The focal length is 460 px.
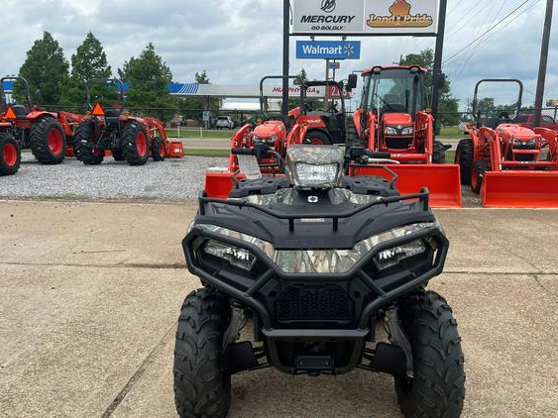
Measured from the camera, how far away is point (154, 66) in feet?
130

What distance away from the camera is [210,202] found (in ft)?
7.73

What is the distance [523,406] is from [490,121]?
9.52 metres

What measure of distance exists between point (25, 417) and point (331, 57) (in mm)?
15306

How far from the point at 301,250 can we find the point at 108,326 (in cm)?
216

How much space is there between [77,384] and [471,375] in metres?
2.41

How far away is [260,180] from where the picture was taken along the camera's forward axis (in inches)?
118

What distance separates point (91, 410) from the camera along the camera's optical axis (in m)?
2.59

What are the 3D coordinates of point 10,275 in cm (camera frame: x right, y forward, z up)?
(-264, 462, -66)

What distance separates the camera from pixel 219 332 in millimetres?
2318

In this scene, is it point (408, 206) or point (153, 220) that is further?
point (153, 220)

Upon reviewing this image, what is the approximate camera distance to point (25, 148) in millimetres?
13380

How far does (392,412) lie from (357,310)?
86cm

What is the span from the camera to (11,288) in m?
4.30

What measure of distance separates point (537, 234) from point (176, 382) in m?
5.63

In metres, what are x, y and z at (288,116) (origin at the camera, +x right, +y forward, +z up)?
(0.24, 11.08, 2.22)

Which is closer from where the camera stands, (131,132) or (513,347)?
(513,347)

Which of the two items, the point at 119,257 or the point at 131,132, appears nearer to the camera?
the point at 119,257

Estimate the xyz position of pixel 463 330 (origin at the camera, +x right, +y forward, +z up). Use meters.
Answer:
(1.39, 3.45, -0.92)

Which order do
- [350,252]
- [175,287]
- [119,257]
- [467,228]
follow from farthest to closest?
[467,228]
[119,257]
[175,287]
[350,252]

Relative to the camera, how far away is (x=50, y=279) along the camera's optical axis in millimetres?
4529

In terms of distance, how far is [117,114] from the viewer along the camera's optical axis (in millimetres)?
13733

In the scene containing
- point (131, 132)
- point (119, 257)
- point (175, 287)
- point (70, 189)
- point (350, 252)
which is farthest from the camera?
point (131, 132)
